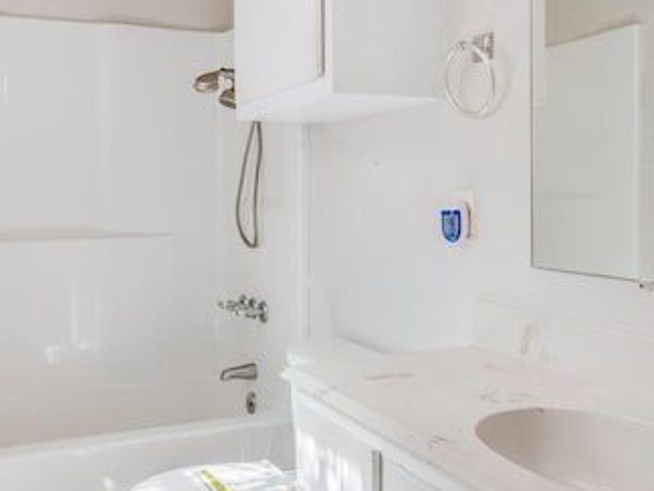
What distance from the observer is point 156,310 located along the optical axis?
3.07 m

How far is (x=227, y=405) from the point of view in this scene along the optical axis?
3070 millimetres

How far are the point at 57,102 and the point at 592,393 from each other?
95.2 inches

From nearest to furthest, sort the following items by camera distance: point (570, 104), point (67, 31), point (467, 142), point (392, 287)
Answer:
point (570, 104) < point (467, 142) < point (392, 287) < point (67, 31)

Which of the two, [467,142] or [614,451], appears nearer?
[614,451]

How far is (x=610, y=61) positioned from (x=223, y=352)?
7.50 feet

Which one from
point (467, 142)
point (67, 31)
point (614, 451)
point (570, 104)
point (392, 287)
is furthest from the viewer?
point (67, 31)

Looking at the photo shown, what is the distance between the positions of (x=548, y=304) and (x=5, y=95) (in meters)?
2.33

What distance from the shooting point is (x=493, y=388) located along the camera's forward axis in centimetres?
127

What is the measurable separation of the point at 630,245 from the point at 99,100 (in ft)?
7.64

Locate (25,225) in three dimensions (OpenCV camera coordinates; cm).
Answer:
(-128, -9, 282)

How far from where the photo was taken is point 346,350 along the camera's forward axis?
6.69 ft

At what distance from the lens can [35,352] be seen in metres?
2.84

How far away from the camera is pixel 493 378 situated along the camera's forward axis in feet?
4.37

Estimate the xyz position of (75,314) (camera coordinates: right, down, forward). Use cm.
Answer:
(-109, 29, 291)

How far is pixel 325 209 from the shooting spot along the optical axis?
7.63 feet

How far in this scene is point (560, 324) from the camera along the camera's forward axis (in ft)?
4.57

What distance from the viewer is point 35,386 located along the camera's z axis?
9.33ft

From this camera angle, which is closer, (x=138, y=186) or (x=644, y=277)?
(x=644, y=277)

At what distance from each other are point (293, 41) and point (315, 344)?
0.93m

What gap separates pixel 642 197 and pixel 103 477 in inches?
68.8

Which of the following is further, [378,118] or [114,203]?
[114,203]

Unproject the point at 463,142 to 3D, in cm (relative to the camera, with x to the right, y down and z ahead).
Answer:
(32, -25, 166)
